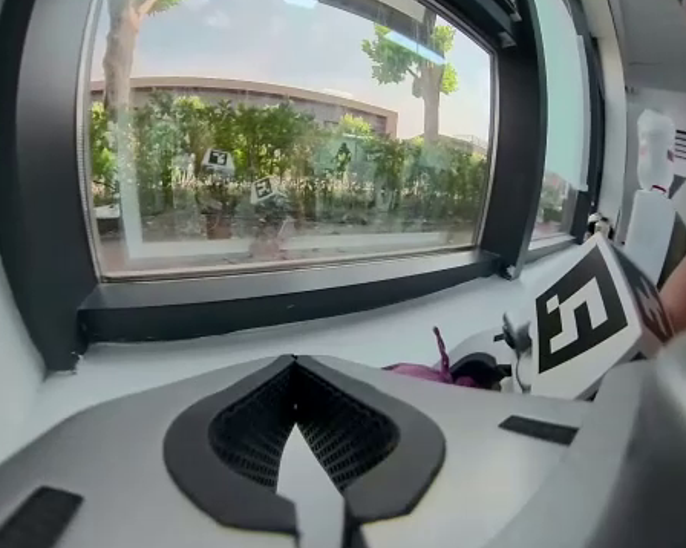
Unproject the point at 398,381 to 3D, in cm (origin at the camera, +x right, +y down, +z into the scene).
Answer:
(2.2, 4.1, 8.8)

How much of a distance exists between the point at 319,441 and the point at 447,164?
0.57 m

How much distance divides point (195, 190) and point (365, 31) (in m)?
0.40

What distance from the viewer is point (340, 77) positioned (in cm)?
30.0

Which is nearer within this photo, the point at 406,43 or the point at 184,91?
the point at 184,91

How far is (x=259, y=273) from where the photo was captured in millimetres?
336

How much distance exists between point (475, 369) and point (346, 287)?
20.5 centimetres

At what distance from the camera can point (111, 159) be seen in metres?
0.18

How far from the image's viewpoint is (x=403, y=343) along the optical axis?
1.078 ft

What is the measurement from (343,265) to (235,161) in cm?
24.7

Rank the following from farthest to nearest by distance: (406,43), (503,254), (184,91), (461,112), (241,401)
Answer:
(503,254) → (461,112) → (406,43) → (184,91) → (241,401)

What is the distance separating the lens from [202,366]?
22.3 cm

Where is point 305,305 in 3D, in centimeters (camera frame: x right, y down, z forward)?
(-5.1, 4.4, 32.1)

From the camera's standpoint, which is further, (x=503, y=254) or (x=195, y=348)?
(x=503, y=254)

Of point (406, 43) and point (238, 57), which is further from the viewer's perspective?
point (406, 43)

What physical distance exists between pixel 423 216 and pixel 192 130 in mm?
478

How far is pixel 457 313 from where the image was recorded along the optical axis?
418 mm

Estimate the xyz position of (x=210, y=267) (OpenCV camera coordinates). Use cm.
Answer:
(-20.2, -0.7, 31.8)

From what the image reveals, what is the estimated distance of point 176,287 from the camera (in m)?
0.26

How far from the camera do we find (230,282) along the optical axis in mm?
297

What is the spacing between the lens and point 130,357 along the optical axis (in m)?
0.20

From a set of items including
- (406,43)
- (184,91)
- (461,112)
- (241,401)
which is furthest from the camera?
(461,112)

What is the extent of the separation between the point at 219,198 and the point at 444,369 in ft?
1.10
